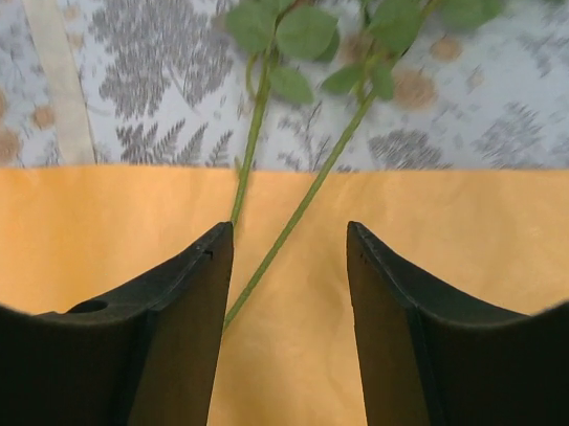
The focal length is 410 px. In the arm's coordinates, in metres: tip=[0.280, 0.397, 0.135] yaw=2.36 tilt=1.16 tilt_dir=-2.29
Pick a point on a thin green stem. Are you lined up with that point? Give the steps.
Thin green stem: at (349, 132)
Where the gripper would land if it went straight down: (317, 261)
Error right in the image ≈ 0.024 m
Error up in the image ≈ 0.078 m
Image right, in the arm's axes = (cos(yaw), sin(yaw)) = (cos(2.36), sin(2.36)) = (-0.710, 0.704)
Image up, in the arm's axes = (-sin(yaw), cos(yaw)) = (-0.704, -0.710)
Move = error right × image right + error up × image up = 0.024 × (-0.710, 0.704) + 0.078 × (-0.704, -0.710) = (-0.072, -0.038) m
Target = tip + move = (0.280, 0.397) + (-0.072, -0.038) = (0.208, 0.359) m
Length of the move = √((-0.072)² + (-0.038)²) = 0.081 m
Lined up (within 0.02 m)? 0.081 ≥ 0.02, so no
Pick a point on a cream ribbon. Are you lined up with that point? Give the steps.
Cream ribbon: at (44, 17)
Where the gripper would land if it went straight down: (317, 261)
Error right in the image ≈ -0.225 m
Error up in the image ≈ 0.205 m
Image right, in the arm's axes = (cos(yaw), sin(yaw)) = (cos(2.36), sin(2.36)) = (-0.710, 0.704)
Image up, in the arm's axes = (-sin(yaw), cos(yaw)) = (-0.704, -0.710)
Move = error right × image right + error up × image up = -0.225 × (-0.710, 0.704) + 0.205 × (-0.704, -0.710) = (0.015, -0.304) m
Target = tip + move = (0.280, 0.397) + (0.015, -0.304) = (0.295, 0.093) m
Length of the move = √(0.015² + (-0.304)²) = 0.304 m
Lined up (within 0.02 m)? 0.304 ≥ 0.02, so no
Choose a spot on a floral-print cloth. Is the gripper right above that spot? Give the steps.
Floral-print cloth: at (528, 91)
Where the gripper would land if it went straight down: (317, 261)
Error right in the image ≈ 0.142 m
Error up in the image ≈ 0.108 m
Image right, in the arm's axes = (cos(yaw), sin(yaw)) = (cos(2.36), sin(2.36)) = (-0.710, 0.704)
Image up, in the arm's axes = (-sin(yaw), cos(yaw)) = (-0.704, -0.710)
Move = error right × image right + error up × image up = 0.142 × (-0.710, 0.704) + 0.108 × (-0.704, -0.710) = (-0.177, 0.023) m
Target = tip + move = (0.280, 0.397) + (-0.177, 0.023) = (0.103, 0.420) m
Length of the move = √((-0.177)² + 0.023²) = 0.178 m
Lined up (within 0.02 m)? 0.178 ≥ 0.02, so no
